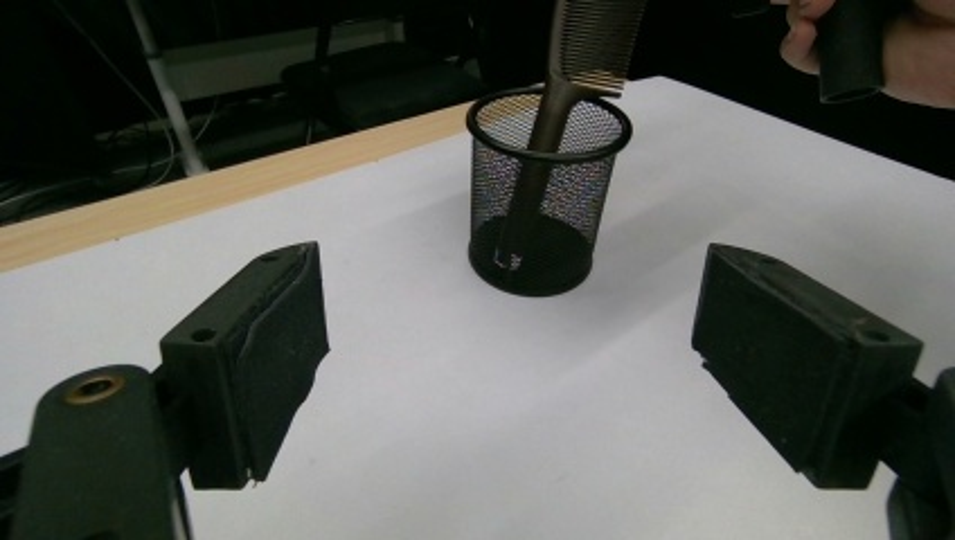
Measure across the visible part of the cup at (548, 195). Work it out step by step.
Physical size: about 7.5 cm
Endpoints: (470, 183), (602, 204)
Apparent size = sqrt((602 - 470)^2 + (204 - 183)^2) = 134 px
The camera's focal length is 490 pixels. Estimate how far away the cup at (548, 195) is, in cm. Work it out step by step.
Distance = focal length * physical size / apparent size = 490 * 7.5 / 134 = 27.4 cm
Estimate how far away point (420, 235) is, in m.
0.35
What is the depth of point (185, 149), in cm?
148.0
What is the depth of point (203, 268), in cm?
31.2
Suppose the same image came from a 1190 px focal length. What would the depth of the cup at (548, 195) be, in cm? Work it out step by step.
Distance = focal length * physical size / apparent size = 1190 * 7.5 / 134 = 66.6 cm
